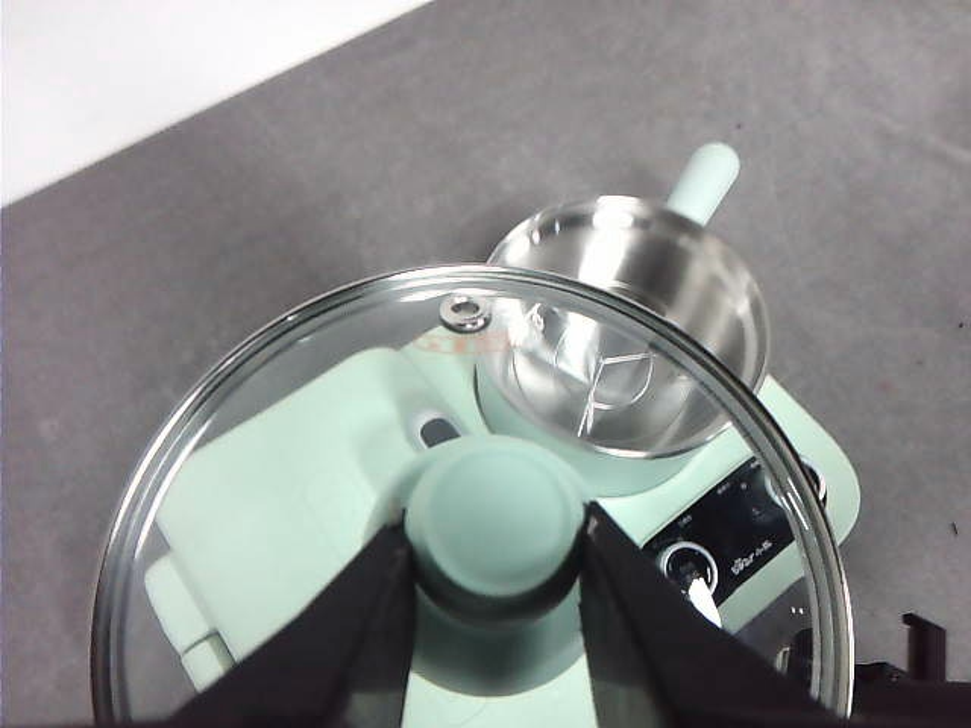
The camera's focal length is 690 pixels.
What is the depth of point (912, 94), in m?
0.633
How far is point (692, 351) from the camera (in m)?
0.171
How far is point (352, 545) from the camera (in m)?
0.359
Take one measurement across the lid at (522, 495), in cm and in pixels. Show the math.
Real span ≈ 15.3 cm
Edges: (125, 495), (817, 495)
Apparent span = 817 - 125 = 692 px
